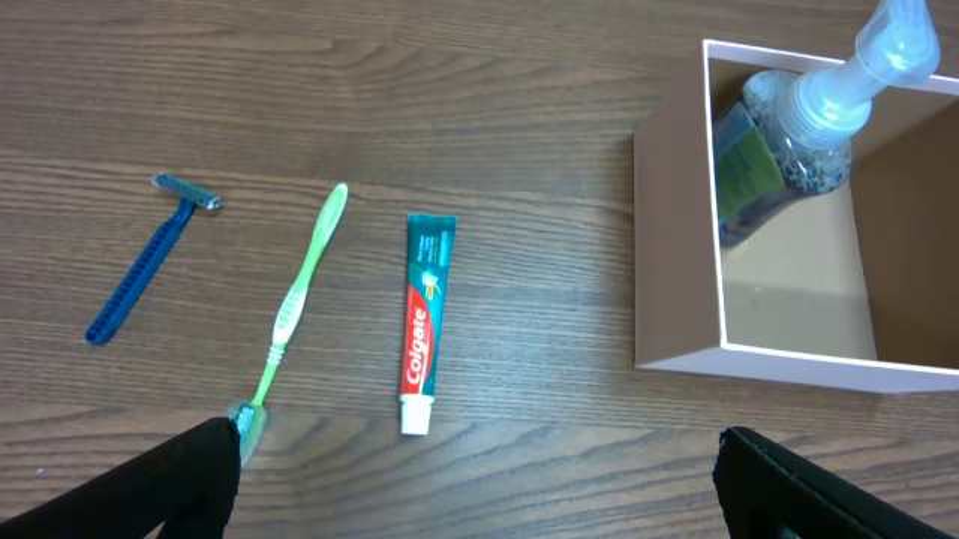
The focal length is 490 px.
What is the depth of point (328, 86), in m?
0.37
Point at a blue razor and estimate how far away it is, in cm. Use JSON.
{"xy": [195, 196], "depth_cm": 31.9}
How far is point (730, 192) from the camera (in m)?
0.32
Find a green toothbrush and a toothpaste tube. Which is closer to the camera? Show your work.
Green toothbrush: at (247, 413), depth ≈ 29.1 cm
Toothpaste tube: at (430, 226), depth ≈ 33.5 cm
Comparison: 29.1 < 33.5
Closer to the camera: green toothbrush
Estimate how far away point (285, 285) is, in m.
0.32
